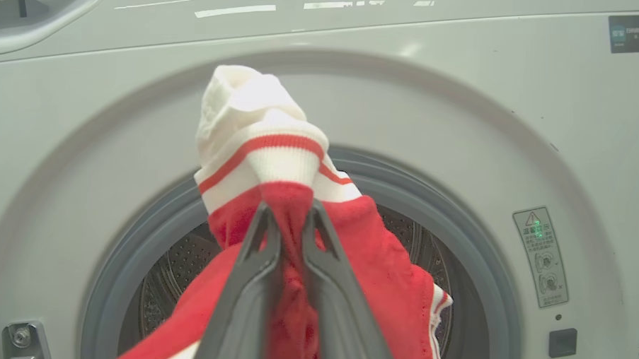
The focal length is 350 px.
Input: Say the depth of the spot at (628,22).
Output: About 21.9 centimetres
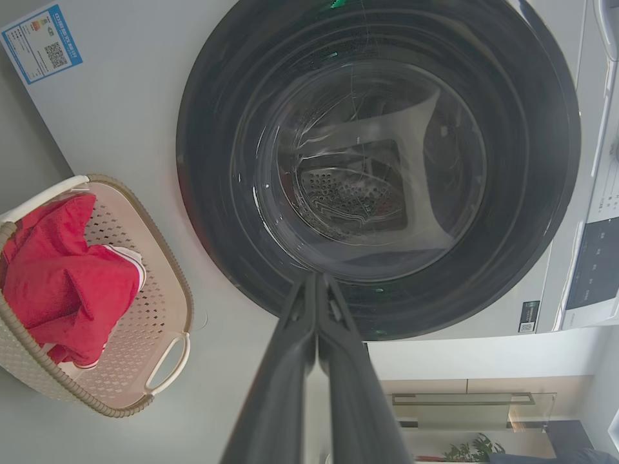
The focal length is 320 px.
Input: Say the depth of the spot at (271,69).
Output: About 35.2 centimetres
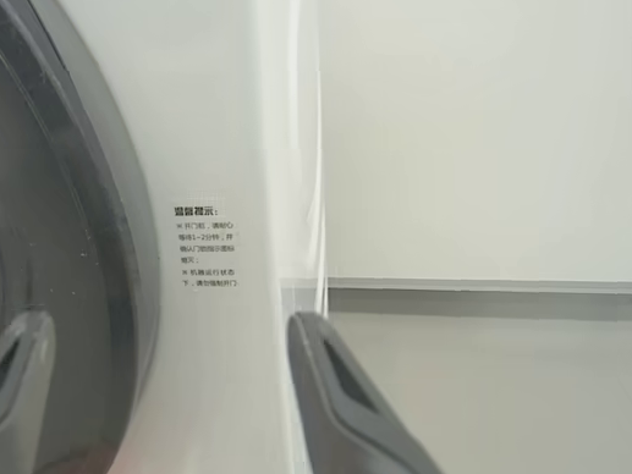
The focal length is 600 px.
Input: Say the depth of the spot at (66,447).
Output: About 30.1 centimetres
